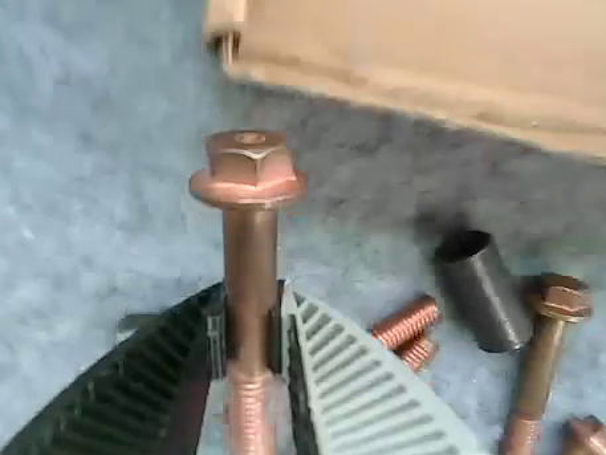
distance the bolt at <248, 226> to the point at <593, 368> - 5.8 inches
camera-to-point at <334, 163> distance - 6.9 inches
greater camera distance (the point at <170, 430>, the bolt at <248, 226>) - the bolt at <248, 226>
the point at <476, 167> distance from viewpoint - 7.2 inches
3D dist the point at <570, 92> to the point at <334, 163> - 2.7 inches
